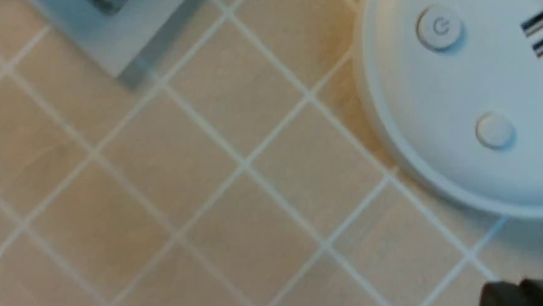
Operator: is the spot at [440, 110] further away than 6.5 inches from cam
Answer yes or no.
Robot: Yes
Operator: How far is the spot at [43, 12] from where the picture was taken? Measure in inches. A rough figure will do.
Robot: 9 inches
Operator: depth of the spot at [274, 92]
Measure in inches. A rough figure will do.
Robot: 9 inches
